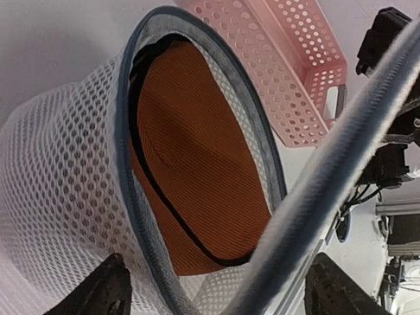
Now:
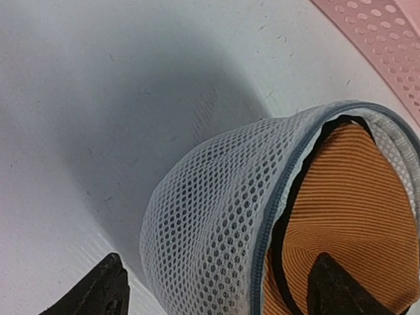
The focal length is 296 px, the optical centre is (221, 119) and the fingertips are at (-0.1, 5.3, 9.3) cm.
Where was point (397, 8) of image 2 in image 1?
[259, 25]
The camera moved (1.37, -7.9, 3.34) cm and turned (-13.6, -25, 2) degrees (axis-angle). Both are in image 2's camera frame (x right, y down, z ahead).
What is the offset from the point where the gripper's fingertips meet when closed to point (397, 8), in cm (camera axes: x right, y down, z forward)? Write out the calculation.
In image 1: (259, 25)
Lens distortion: too large to triangulate
Estimated depth ≈ 19.0 cm
Right of the camera ≈ 13.6 cm
Down from the camera ≈ -8.6 cm
Offset = (right, down, depth) − fingertips = (13.6, -8.6, 19.0) − (-0.1, 5.3, 9.3) = (13.7, -13.9, 9.7) cm
Is that point where the fingertips would close? no
